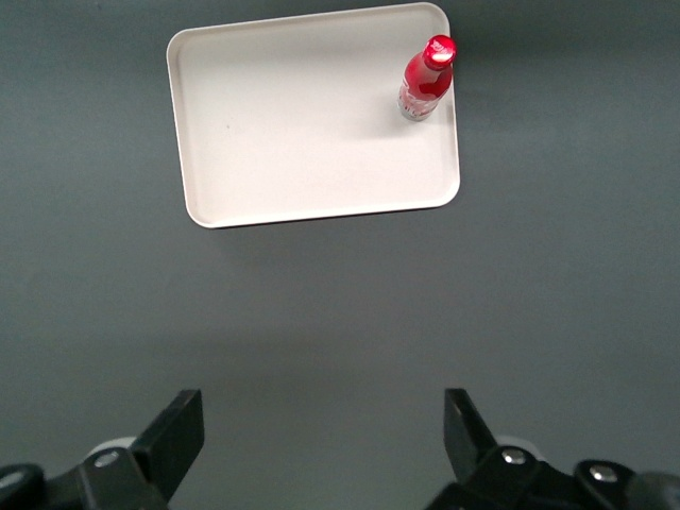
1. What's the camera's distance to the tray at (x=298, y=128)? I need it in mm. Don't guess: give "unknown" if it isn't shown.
535 mm
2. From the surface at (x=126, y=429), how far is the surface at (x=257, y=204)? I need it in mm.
373 mm
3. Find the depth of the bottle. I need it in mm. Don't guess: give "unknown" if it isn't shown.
414 mm
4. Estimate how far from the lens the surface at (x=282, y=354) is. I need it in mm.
566 mm
